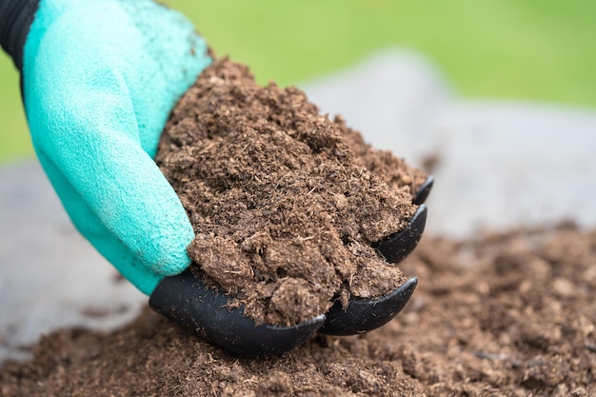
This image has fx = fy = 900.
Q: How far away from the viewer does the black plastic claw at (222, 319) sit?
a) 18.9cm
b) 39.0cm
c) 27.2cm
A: b
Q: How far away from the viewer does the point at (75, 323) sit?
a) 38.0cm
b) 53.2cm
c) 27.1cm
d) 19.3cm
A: b
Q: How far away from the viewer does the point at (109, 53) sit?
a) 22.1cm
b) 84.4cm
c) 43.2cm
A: c
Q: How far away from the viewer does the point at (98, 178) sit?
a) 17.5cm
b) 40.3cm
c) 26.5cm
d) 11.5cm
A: b
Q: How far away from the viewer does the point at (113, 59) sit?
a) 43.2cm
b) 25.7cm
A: a
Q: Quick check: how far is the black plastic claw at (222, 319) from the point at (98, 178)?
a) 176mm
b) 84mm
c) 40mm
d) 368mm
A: b
